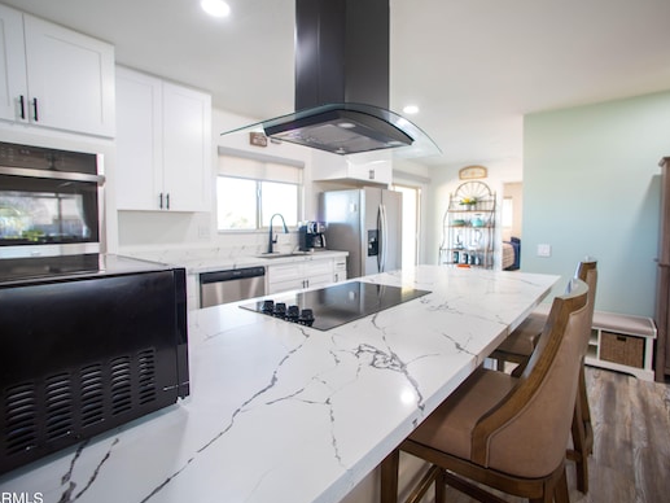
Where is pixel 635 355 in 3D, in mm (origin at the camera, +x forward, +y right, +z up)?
(2539, 2472, -856)

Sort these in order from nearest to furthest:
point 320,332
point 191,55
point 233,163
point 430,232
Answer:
point 320,332
point 191,55
point 233,163
point 430,232

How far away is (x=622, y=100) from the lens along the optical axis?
2788 millimetres

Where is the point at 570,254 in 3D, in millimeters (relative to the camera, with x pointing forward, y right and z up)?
(3150, 2370, -33)

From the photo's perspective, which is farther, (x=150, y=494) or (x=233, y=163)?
(x=233, y=163)

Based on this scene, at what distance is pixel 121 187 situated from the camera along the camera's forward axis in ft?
8.63

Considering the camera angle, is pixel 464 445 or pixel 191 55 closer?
pixel 464 445

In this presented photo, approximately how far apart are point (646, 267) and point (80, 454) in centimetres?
389

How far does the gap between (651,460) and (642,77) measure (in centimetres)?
266

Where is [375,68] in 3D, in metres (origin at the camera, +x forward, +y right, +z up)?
(1.56, 0.20, 0.86)

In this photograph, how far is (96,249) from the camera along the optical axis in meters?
2.04

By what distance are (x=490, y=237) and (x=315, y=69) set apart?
197 inches

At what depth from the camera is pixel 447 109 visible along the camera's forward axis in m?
3.30

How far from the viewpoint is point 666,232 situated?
2407mm

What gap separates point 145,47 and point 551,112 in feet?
11.6

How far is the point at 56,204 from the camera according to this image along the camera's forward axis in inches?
73.5

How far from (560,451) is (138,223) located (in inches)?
127

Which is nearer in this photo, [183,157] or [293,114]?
[293,114]

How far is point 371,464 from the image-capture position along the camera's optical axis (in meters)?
0.57

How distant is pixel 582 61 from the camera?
2.20 metres

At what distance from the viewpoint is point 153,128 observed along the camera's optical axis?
273cm

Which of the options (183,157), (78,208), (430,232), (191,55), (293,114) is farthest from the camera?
(430,232)

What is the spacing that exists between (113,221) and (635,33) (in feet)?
11.1
